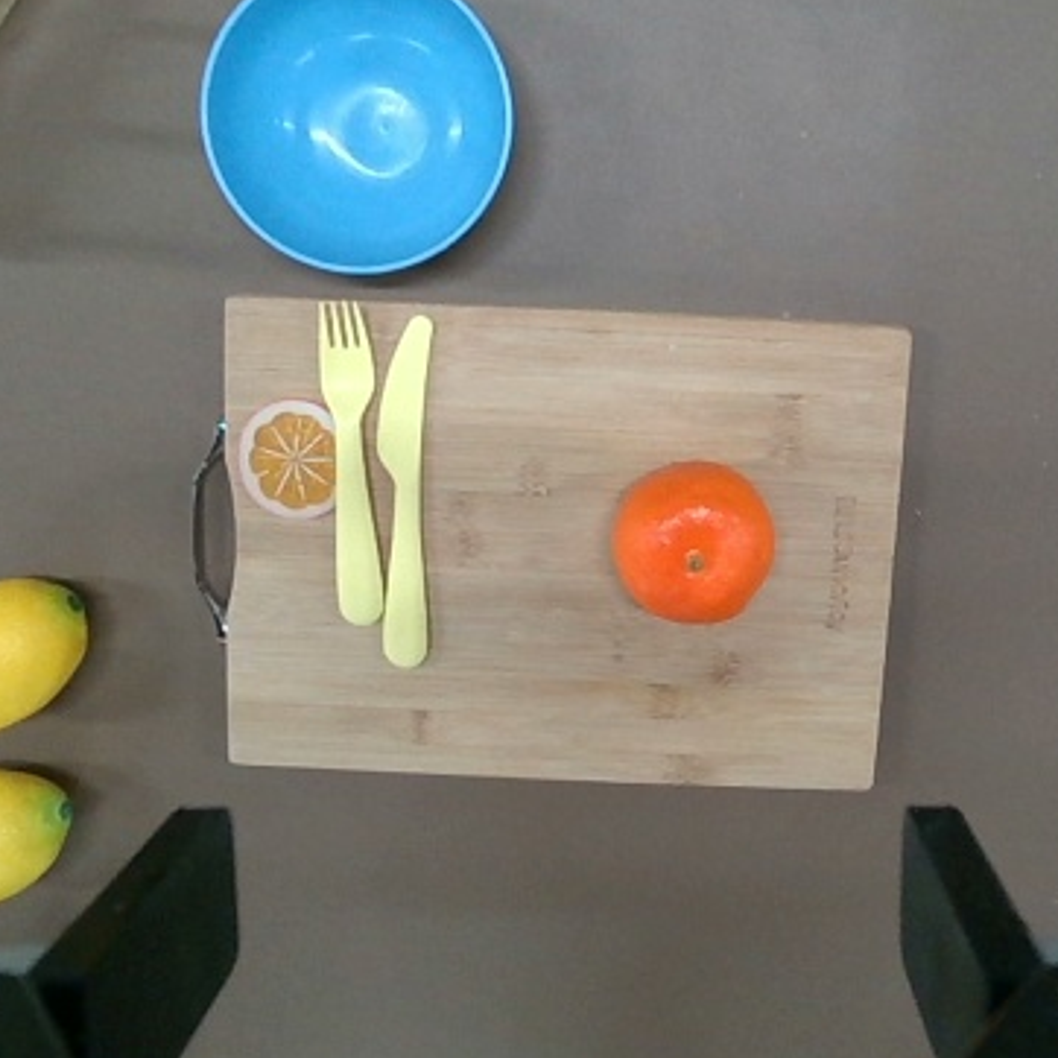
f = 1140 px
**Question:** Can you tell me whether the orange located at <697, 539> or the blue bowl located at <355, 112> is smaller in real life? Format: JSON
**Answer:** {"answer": "orange"}

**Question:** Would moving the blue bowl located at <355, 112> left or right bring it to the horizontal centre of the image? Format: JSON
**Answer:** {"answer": "right"}

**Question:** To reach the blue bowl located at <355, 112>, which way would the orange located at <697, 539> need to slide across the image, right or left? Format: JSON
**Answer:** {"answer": "left"}

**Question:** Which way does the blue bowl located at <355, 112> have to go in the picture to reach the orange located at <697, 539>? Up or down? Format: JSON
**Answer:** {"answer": "down"}

